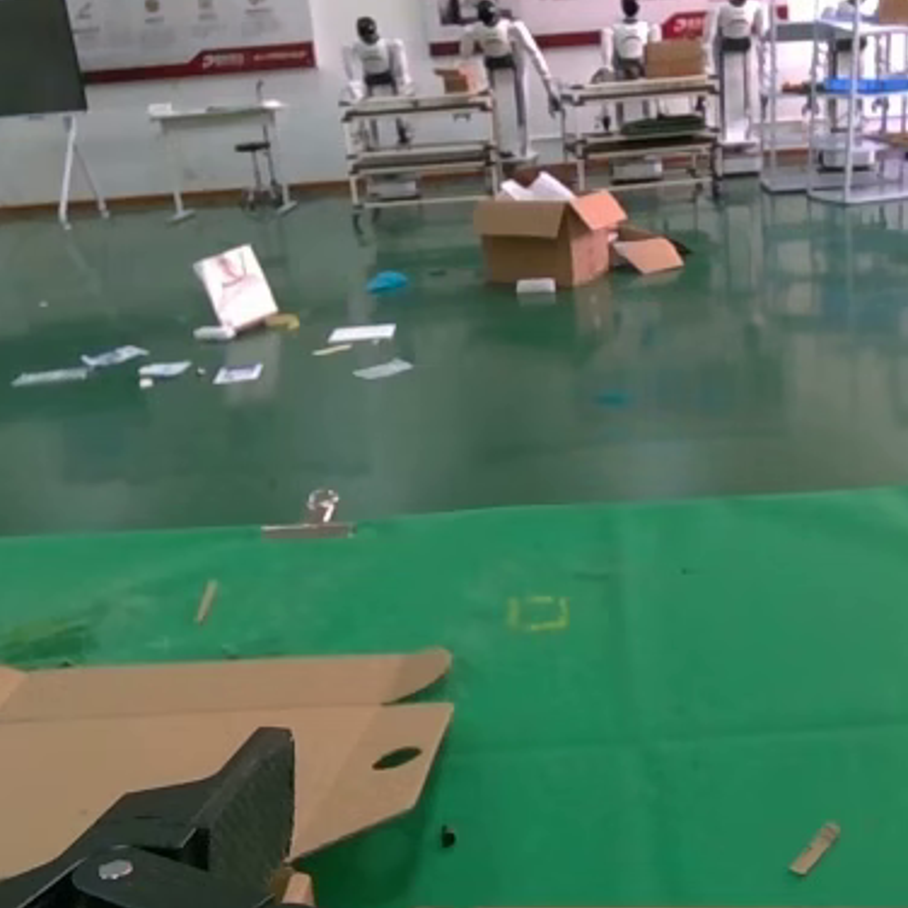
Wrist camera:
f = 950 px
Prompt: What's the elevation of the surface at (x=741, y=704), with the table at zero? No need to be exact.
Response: 0.00 m

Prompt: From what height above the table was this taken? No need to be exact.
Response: 0.35 m

